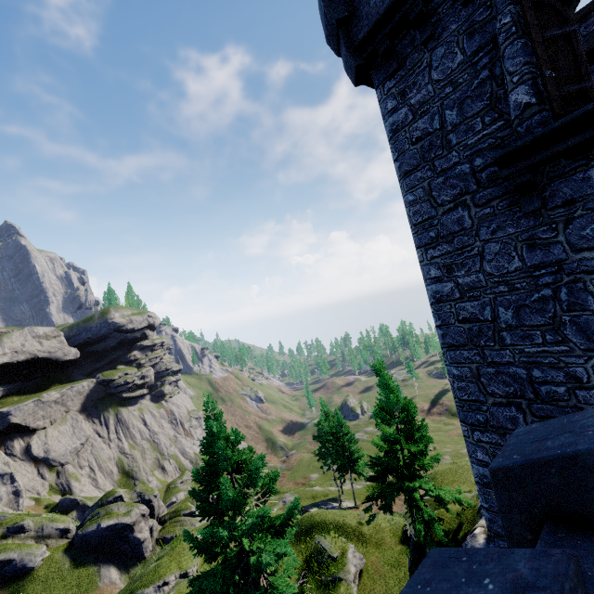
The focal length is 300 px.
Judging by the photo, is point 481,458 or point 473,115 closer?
point 473,115

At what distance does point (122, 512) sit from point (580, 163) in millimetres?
39023

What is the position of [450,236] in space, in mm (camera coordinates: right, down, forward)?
(3954, -1565, 7645)

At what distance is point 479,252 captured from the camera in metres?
7.15

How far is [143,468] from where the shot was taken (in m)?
60.2

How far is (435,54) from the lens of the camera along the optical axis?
7.32m

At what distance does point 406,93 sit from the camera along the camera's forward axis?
8078 mm

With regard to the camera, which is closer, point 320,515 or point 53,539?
point 320,515

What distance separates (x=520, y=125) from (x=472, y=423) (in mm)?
7069

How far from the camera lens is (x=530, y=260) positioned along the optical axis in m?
6.36

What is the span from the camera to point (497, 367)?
7.17 metres

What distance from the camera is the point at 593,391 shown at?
19.1 feet

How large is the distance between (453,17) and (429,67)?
969mm

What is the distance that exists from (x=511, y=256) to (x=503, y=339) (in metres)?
1.93

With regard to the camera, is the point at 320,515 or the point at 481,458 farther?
the point at 320,515

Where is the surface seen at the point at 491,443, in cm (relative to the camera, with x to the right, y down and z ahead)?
(494, 371, 754)

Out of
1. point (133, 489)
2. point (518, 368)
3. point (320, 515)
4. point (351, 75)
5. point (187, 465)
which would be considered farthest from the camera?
point (187, 465)

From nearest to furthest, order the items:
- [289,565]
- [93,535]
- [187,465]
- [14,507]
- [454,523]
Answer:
[289,565]
[454,523]
[93,535]
[14,507]
[187,465]

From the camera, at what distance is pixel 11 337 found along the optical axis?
181 feet

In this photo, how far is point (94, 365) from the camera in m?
69.5

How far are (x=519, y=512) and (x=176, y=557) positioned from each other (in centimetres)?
2314

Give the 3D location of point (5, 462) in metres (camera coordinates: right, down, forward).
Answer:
(-41.95, 23.81, 42.69)

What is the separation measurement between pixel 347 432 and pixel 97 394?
5398 cm
